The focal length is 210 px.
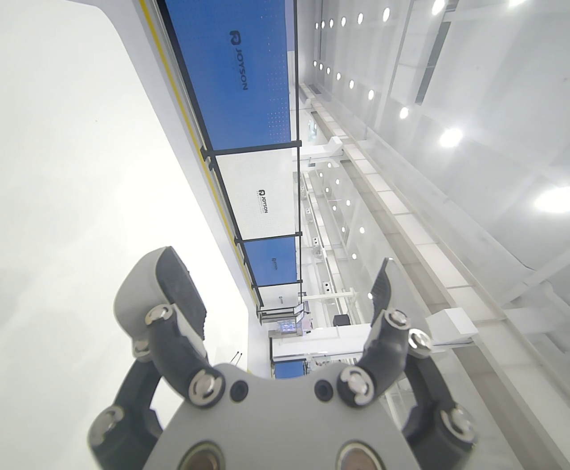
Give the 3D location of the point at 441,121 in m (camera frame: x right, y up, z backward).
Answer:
(2.592, 2.030, -3.167)

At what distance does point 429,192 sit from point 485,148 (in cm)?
104.1

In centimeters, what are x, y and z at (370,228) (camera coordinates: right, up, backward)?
(218.2, 43.7, -481.7)

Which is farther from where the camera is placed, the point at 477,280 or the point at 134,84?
the point at 477,280

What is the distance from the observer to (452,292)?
9.735ft

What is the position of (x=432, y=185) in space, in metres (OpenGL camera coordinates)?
(2.690, 1.092, -3.511)

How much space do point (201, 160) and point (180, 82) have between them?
0.693 meters

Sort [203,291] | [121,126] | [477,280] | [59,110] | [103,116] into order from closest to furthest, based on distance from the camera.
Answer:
1. [59,110]
2. [103,116]
3. [121,126]
4. [203,291]
5. [477,280]

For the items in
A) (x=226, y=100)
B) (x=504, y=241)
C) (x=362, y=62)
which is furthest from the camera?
(x=362, y=62)

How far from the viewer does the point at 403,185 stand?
4.173 metres

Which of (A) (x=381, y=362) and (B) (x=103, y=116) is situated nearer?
(A) (x=381, y=362)

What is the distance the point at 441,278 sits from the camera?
3126 mm

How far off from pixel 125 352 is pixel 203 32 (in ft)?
7.617

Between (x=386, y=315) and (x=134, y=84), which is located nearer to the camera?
(x=386, y=315)

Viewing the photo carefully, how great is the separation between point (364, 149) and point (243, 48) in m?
4.473

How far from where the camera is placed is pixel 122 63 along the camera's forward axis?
30.5 centimetres

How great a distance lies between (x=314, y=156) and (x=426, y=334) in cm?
612.9

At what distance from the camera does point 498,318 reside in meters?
2.620

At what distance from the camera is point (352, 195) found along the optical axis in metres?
5.442

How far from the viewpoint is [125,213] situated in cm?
28.7

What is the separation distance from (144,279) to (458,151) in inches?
167.37

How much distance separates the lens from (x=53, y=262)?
186 mm

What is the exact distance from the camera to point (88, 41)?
243mm
